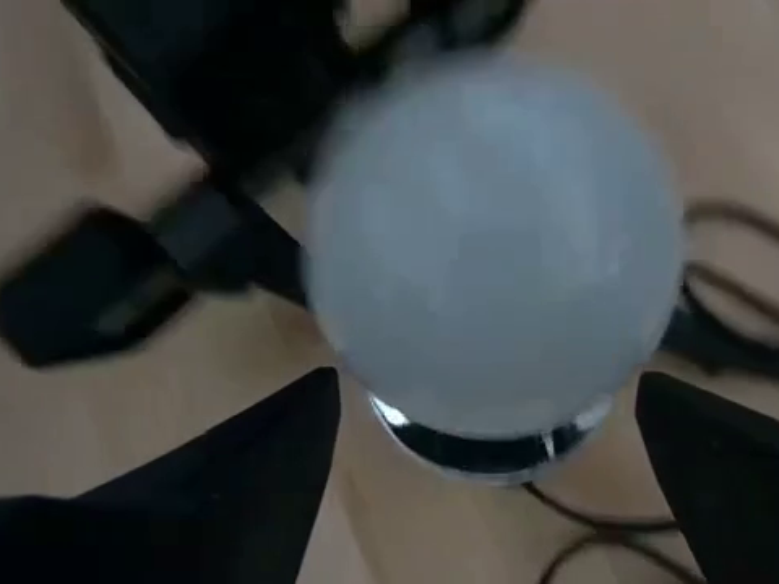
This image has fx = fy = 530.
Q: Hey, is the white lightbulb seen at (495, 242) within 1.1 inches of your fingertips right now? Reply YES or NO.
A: NO
